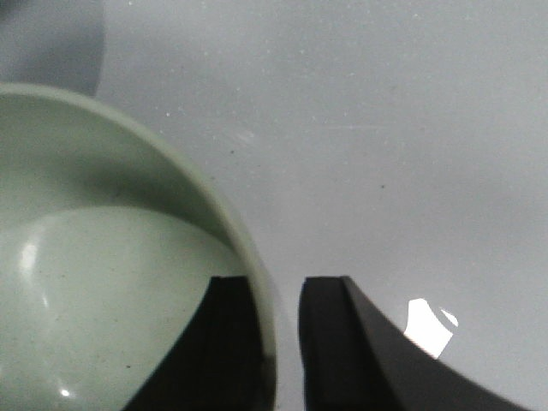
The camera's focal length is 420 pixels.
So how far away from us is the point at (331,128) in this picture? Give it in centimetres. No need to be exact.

15 centimetres.

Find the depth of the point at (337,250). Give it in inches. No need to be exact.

6 inches.

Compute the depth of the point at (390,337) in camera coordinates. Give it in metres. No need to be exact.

0.08 metres.

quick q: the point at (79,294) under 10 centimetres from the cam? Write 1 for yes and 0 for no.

0

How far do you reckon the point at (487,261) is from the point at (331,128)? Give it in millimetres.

71 millimetres.

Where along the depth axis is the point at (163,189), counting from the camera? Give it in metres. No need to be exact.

0.15 metres.

